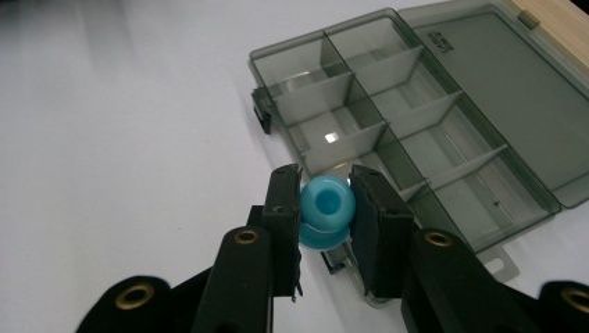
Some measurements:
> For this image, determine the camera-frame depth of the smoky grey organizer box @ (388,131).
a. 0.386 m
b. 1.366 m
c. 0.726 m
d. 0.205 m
d
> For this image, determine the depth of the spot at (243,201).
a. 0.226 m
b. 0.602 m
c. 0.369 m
a
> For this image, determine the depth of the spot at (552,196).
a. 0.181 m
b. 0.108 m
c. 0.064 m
a
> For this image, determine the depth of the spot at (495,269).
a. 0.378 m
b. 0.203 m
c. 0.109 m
b
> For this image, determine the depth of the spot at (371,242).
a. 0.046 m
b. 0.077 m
b
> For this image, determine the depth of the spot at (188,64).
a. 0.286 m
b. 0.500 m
a
